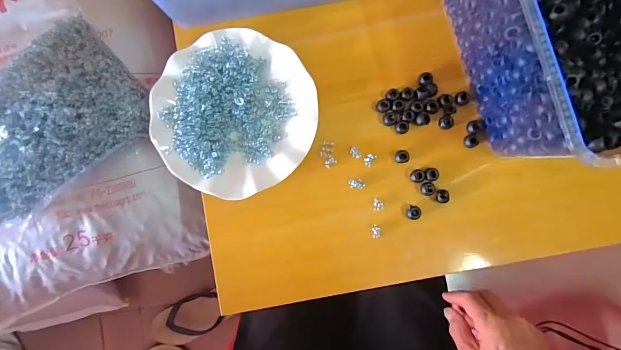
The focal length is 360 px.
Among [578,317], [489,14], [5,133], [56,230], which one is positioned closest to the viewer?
[489,14]

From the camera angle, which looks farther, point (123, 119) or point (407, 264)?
point (123, 119)

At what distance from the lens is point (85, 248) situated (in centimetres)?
46.2

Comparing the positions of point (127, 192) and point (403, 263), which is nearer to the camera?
point (403, 263)

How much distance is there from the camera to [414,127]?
16.39 inches

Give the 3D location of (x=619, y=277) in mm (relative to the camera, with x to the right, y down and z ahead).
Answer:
(743, 250, 940)

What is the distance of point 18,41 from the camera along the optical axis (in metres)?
0.484

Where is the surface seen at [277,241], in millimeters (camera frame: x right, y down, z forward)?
(-37, 73, 384)

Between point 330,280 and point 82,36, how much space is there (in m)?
0.454

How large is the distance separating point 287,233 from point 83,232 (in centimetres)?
28.9

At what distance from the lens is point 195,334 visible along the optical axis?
818 millimetres

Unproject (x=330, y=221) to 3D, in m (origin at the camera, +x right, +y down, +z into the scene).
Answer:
(0.021, 0.052, 0.400)

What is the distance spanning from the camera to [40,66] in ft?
1.385

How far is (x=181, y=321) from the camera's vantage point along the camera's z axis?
811mm

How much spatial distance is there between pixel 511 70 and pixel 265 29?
265 millimetres

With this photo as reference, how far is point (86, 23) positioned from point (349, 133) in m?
0.402

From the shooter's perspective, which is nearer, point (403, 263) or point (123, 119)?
point (403, 263)

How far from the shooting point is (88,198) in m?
0.446

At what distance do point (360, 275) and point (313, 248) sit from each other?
2.33 inches

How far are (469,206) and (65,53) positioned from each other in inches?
20.90

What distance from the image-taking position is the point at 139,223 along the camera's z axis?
0.477 metres

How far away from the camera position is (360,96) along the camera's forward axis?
1.395 ft

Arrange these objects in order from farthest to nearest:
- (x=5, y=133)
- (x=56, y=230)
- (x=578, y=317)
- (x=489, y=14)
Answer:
(x=578, y=317), (x=56, y=230), (x=5, y=133), (x=489, y=14)
